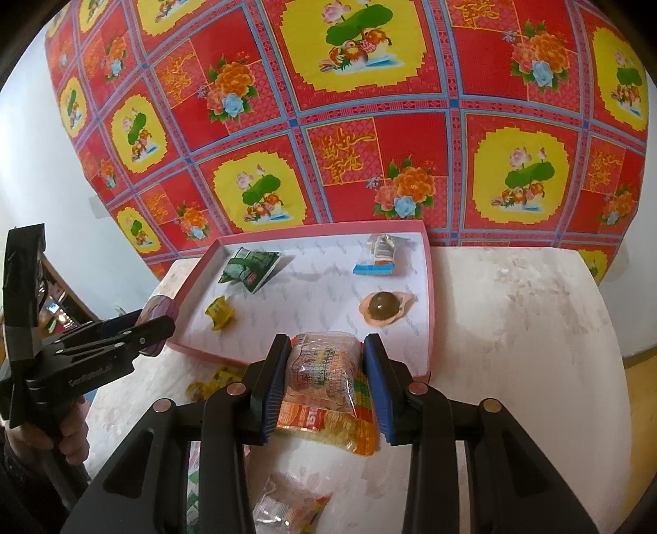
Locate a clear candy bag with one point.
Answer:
(323, 370)

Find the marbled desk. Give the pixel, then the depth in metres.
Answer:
[513, 327], 0.173 metres

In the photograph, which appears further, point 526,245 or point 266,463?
point 526,245

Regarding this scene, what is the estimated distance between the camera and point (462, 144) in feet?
0.607

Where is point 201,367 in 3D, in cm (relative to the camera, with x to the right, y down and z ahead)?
(-13.3, 9.7, 22.8)

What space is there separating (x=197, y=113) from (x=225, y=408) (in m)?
0.285

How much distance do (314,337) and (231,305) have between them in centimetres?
20.0

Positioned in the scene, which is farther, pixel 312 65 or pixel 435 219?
pixel 435 219

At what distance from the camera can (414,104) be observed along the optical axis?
0.565 feet

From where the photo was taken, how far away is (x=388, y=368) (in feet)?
0.284

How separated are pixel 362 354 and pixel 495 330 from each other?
145mm

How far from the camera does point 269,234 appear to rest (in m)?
0.319

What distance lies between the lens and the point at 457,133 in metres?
0.179

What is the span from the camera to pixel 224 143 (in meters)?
0.235

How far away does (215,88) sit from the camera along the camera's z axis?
0.185 metres

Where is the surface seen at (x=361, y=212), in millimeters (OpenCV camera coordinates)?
(35, -69, 272)

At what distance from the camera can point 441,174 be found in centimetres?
21.5

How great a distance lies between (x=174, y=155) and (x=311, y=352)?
30.3cm

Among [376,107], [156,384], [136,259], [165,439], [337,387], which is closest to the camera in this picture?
[165,439]
